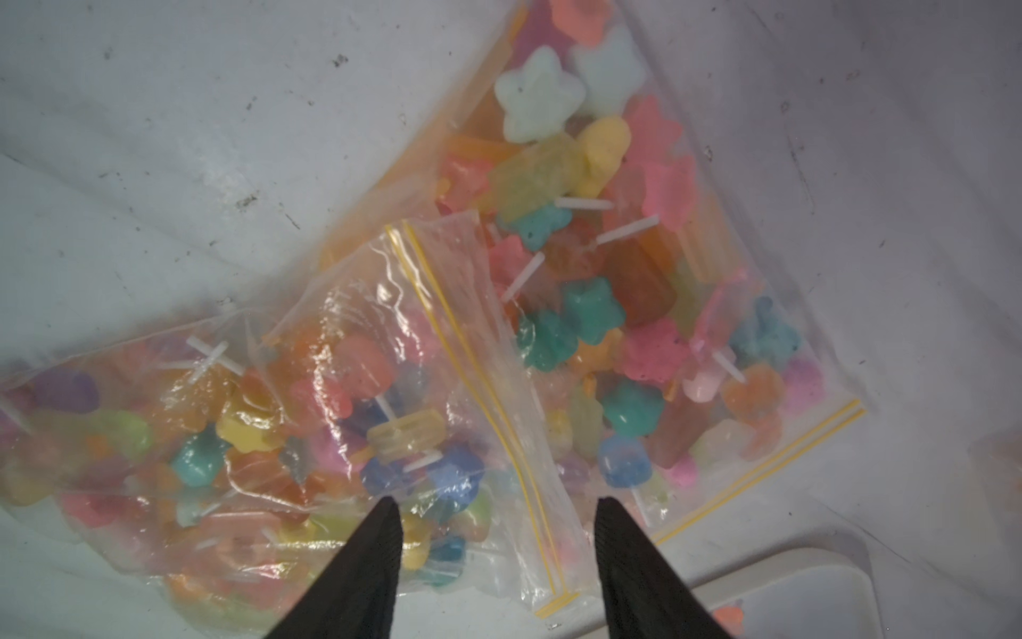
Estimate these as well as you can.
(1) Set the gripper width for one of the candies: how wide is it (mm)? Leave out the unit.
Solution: 17
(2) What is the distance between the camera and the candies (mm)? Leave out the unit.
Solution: 128
